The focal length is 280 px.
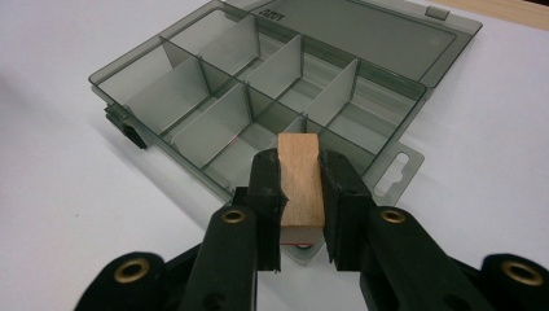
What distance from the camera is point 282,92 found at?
0.758ft

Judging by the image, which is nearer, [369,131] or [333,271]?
[333,271]

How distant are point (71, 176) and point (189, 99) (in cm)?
10.2

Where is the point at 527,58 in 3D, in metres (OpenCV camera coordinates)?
(0.215, -0.081, 0.237)

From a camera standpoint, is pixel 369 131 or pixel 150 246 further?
pixel 369 131

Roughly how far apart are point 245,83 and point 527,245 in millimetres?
190

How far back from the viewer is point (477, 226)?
16.5 centimetres

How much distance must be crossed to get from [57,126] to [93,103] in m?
0.034

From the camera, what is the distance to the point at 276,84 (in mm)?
218

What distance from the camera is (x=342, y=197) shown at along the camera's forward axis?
0.068 m

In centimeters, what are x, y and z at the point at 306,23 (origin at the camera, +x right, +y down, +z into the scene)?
(3.3, -13.3, 28.5)

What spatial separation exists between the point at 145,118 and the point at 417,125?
0.646ft

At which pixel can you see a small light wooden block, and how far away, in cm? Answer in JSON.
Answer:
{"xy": [301, 176], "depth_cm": 8.4}

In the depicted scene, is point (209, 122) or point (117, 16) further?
point (117, 16)

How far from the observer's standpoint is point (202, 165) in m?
0.197

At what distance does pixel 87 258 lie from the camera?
170mm

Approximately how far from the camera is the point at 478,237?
16.1cm

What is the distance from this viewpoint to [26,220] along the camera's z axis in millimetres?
187
